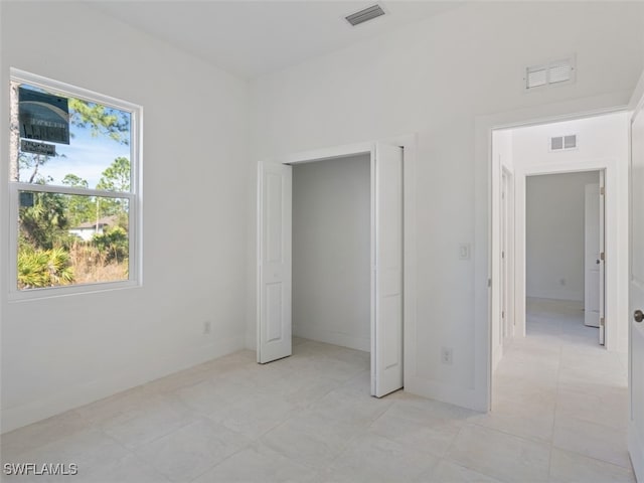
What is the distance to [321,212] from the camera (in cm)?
455

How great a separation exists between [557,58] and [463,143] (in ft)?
2.59

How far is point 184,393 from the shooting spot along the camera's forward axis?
304cm

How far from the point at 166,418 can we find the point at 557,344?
14.4 ft

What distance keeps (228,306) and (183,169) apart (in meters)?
1.60

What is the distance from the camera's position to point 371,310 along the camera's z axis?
3014 mm

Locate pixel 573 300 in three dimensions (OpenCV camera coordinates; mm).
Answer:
(5159, 1210, 7375)

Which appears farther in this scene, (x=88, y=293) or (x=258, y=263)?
(x=258, y=263)

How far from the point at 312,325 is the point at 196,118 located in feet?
9.22

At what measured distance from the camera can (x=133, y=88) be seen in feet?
10.5

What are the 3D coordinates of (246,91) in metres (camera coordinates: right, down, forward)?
(-0.91, -1.81, 4.31)

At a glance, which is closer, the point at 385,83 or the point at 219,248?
the point at 385,83

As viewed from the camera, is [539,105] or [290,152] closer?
[539,105]

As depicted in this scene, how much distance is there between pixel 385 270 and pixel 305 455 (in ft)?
4.85

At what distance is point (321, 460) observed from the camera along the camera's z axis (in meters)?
2.15

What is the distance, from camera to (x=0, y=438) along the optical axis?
2.38 m

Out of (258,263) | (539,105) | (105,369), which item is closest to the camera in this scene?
(539,105)

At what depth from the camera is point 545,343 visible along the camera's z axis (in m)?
4.43

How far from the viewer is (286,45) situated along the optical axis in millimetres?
3488

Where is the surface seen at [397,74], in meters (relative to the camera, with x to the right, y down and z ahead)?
(0.67, -1.47, 3.17)

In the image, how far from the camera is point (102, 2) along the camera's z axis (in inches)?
112

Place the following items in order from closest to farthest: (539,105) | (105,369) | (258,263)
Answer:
(539,105) < (105,369) < (258,263)

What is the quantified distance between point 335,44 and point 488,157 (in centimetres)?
184
